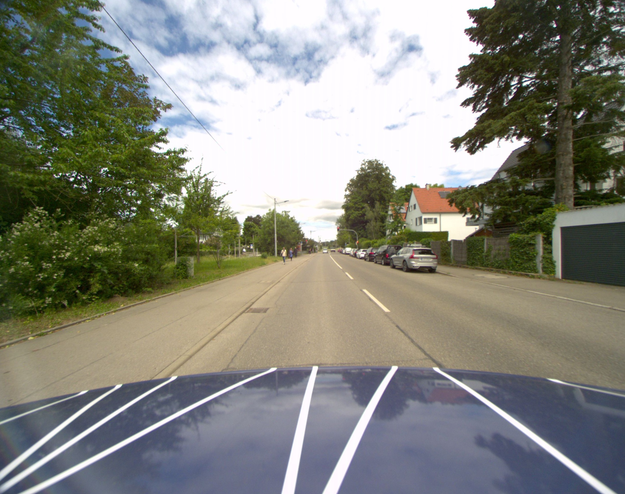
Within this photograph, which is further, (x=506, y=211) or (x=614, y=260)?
(x=506, y=211)

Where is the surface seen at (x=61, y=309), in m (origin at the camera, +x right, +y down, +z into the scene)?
(-5.83, 1.46, 5.55)

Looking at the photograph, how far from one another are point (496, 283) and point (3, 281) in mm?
16676

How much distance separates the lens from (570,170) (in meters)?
13.1

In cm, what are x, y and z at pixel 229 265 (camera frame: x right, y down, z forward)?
(-656, 147, 1873)

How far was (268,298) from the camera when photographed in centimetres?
819

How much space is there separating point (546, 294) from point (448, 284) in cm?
350

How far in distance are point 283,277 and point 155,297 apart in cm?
643

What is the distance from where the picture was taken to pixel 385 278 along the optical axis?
13.3 meters

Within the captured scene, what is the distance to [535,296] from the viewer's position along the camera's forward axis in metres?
8.31

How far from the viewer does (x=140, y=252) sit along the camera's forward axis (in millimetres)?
7973

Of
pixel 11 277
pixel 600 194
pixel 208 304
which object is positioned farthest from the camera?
pixel 600 194

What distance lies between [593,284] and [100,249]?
1717cm

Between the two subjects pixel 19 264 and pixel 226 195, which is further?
pixel 226 195

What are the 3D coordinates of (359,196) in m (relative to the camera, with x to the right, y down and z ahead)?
(13.06, -13.87, 64.96)

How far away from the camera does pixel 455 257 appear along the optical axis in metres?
17.7

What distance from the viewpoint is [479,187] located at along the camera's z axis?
1773 cm

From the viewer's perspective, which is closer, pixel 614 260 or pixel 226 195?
pixel 614 260

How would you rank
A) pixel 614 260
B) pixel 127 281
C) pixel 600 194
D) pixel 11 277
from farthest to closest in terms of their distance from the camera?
pixel 600 194 > pixel 614 260 > pixel 127 281 > pixel 11 277

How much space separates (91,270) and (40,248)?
3.37 ft

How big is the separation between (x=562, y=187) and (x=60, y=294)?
22119 millimetres

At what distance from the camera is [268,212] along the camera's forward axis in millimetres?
37092

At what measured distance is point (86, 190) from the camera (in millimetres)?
10669
